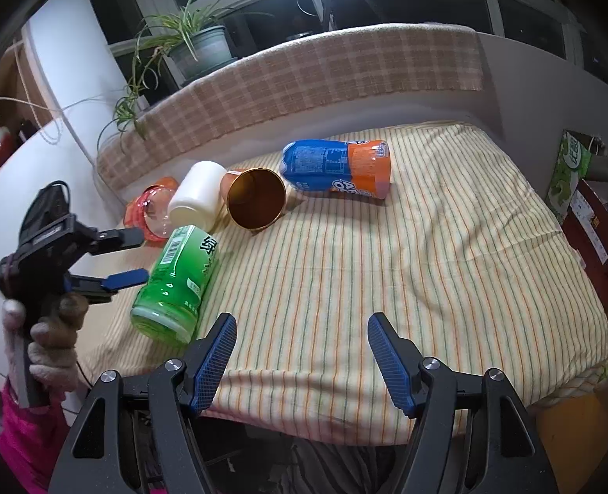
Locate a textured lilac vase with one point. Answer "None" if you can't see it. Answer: None
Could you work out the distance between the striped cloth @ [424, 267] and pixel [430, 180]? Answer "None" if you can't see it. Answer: 4.9 inches
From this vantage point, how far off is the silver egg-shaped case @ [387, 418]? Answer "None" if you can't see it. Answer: None
